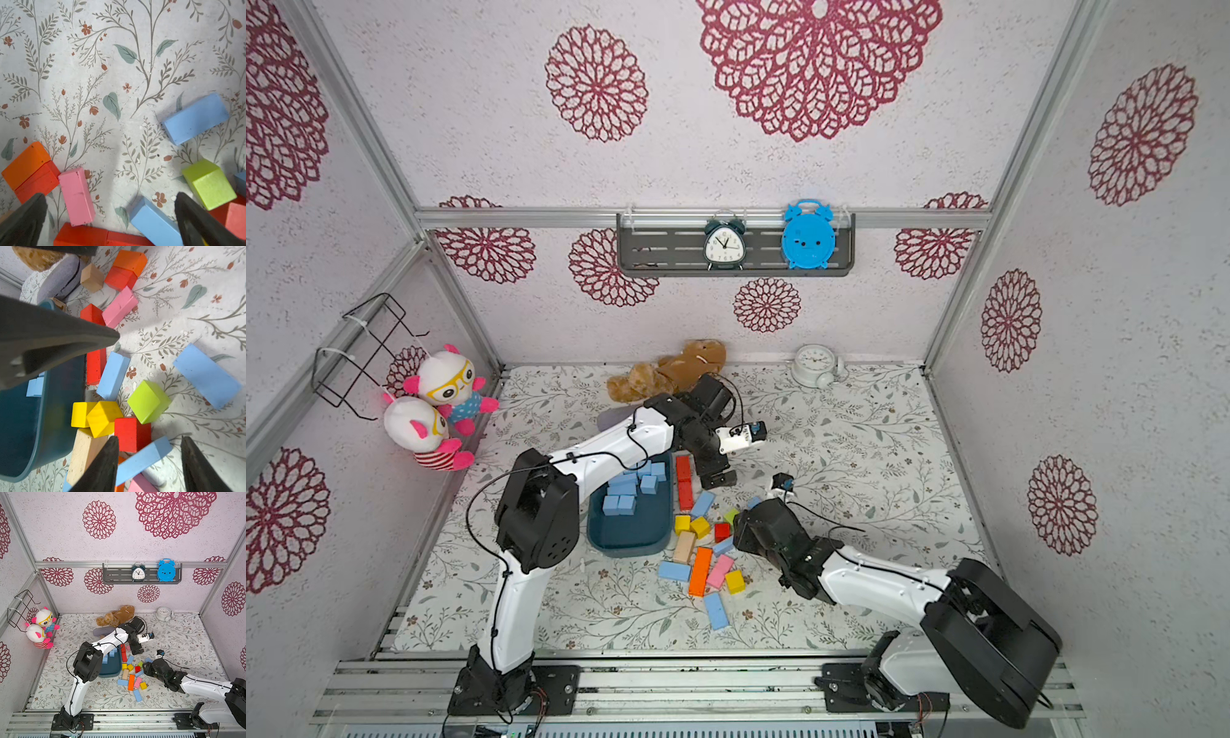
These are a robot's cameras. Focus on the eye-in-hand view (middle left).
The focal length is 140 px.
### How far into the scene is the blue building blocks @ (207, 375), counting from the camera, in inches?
4.6in

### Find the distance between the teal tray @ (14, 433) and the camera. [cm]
29.3cm

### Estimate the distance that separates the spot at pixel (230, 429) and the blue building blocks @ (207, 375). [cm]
4.9cm

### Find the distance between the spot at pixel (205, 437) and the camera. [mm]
120mm

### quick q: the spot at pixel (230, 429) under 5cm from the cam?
Nope

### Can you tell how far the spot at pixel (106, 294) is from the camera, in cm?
26.8cm

